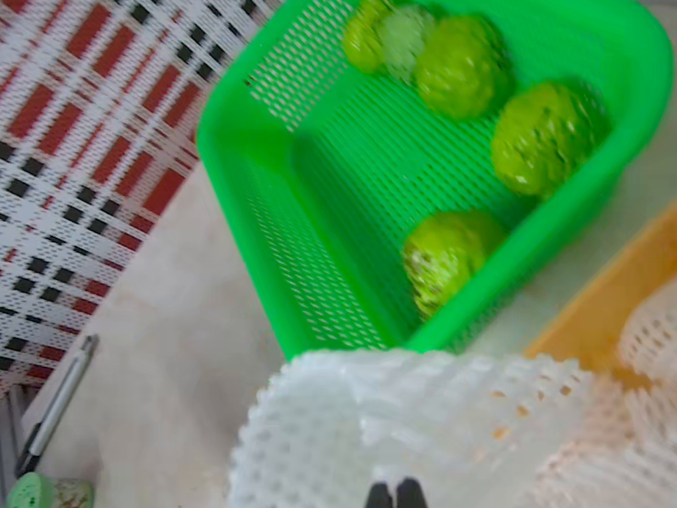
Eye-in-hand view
[INFO] the spot at (x=305, y=264) depth from viewpoint: 36.6 cm
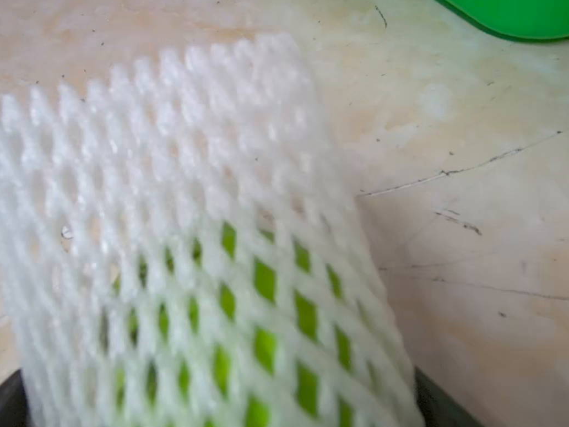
[INFO] the spot at (x=545, y=296) depth from viewpoint: 14.8 cm
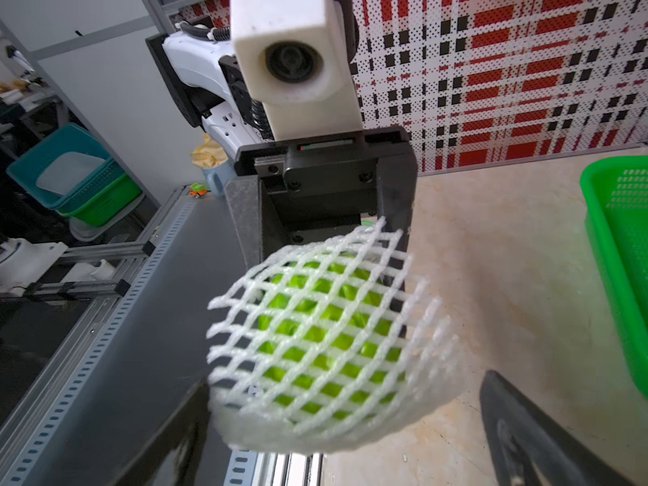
[INFO] the spot at (x=259, y=96) depth from viewpoint: 10.3 cm
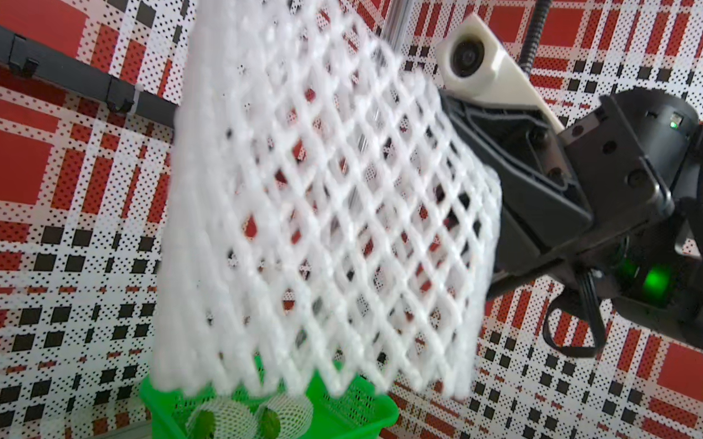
[INFO] the spot at (x=560, y=433) depth from viewpoint: 60.9 cm
